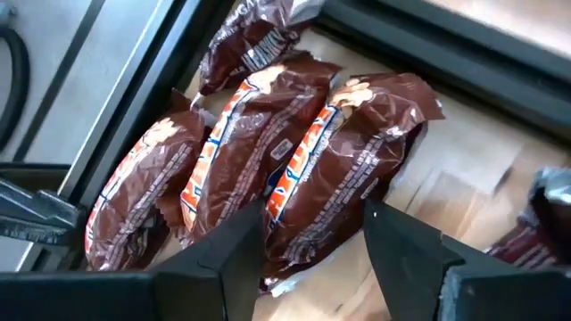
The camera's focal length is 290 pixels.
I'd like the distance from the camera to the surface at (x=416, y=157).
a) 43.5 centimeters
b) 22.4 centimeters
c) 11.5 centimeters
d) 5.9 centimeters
c)
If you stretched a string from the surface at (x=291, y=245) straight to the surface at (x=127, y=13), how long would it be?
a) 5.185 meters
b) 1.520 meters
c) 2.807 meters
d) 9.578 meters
b)
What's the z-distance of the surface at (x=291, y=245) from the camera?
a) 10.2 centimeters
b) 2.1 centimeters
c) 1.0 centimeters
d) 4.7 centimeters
a)
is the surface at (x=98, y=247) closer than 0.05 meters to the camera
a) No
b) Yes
a)
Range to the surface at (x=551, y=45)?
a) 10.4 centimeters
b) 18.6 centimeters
a)
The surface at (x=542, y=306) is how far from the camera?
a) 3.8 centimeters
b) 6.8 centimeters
a)
